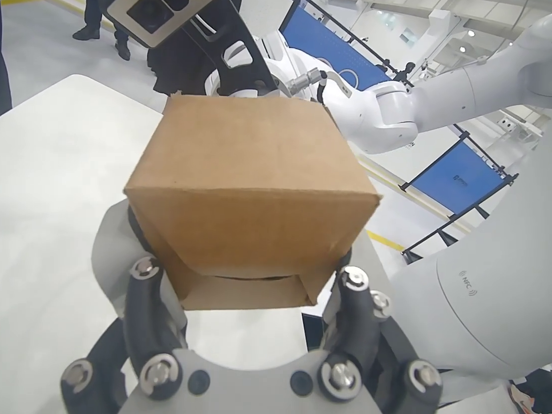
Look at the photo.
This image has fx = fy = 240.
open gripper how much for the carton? 3.0 inches
